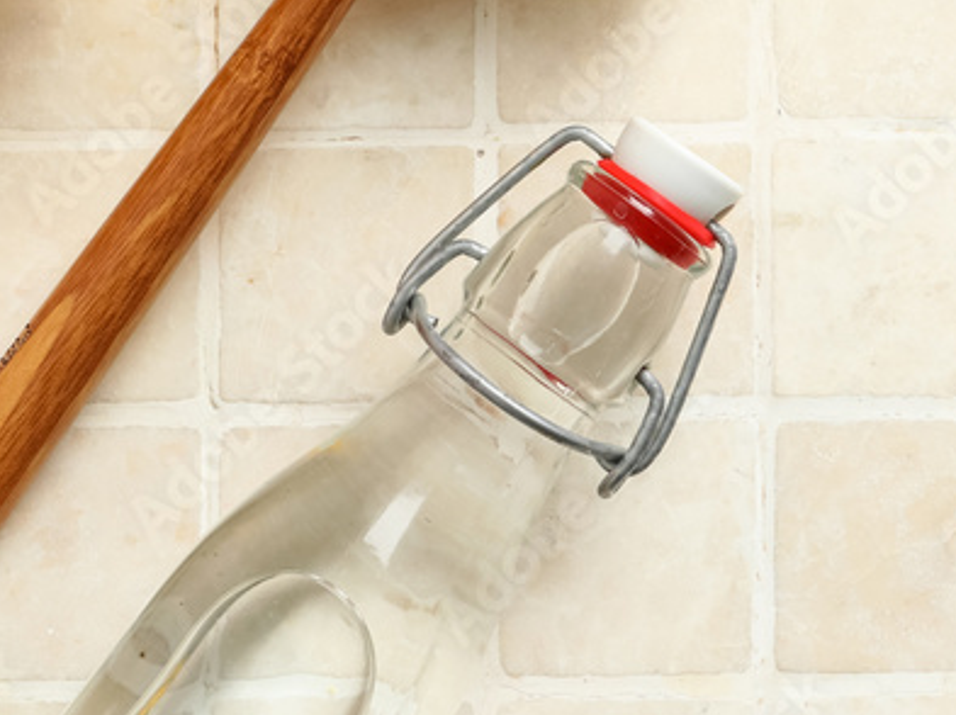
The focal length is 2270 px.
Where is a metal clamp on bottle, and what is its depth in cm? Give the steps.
Position in the image: (492, 390)
Endpoints: (439, 234), (677, 419)
Apparent span = √((677 − 439)² + (419 − 234)²) = 301 px
Actual span ≈ 5.3 cm
Distance from the camera = focal length × actual span ÷ apparent span = 2270 × 5.3 ÷ 301 = 40.0 cm
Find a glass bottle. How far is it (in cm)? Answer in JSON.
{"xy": [295, 670], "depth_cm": 39.5}
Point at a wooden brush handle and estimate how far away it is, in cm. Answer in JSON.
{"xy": [135, 249], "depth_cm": 41.5}
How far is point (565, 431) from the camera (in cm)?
38.4
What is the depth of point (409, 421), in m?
0.393
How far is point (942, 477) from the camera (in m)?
0.428
